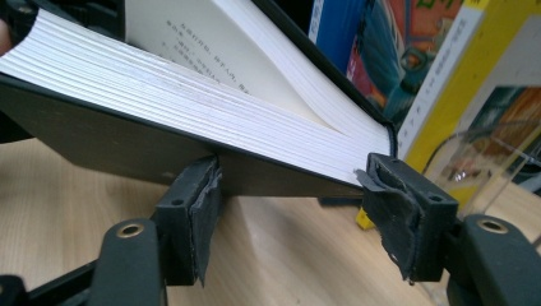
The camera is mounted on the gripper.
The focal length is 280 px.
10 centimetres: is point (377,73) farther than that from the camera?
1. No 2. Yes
2.
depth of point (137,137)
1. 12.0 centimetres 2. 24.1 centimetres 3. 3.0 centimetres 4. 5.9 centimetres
1.
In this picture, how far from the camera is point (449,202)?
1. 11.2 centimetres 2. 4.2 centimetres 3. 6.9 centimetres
3.
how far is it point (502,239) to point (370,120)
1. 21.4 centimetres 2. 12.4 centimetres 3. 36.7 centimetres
2.
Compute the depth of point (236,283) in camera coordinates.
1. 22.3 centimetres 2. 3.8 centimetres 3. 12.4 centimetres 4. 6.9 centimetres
1.
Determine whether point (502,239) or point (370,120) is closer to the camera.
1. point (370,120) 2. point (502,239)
2.
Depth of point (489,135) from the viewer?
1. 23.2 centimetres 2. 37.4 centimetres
1.
